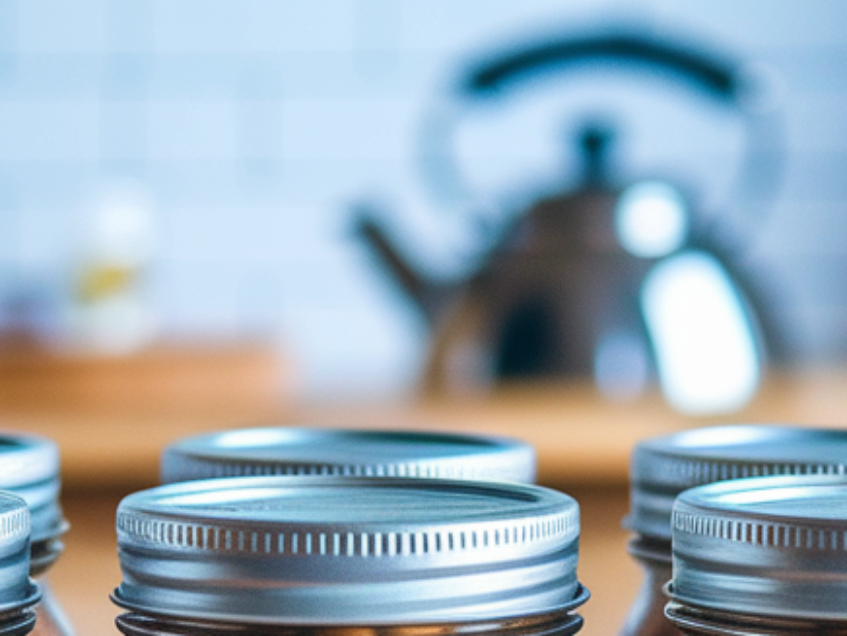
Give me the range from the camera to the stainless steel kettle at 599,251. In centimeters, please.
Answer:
179.4
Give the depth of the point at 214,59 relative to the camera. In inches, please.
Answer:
83.7
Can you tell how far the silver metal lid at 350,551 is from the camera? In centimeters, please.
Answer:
67.0
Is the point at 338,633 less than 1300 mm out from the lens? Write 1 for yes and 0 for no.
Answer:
1
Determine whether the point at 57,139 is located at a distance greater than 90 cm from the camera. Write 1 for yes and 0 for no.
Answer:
1
